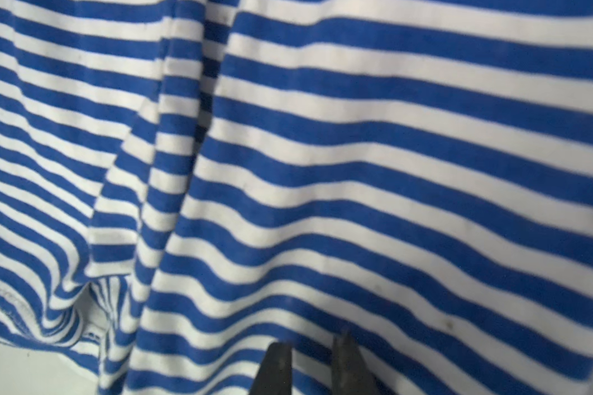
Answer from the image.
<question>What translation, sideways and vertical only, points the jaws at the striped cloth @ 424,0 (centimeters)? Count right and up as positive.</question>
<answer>(2.2, 7.9)</answer>
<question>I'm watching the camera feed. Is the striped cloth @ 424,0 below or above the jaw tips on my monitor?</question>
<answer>above</answer>
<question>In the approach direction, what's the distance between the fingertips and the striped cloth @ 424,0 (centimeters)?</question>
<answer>1.4</answer>
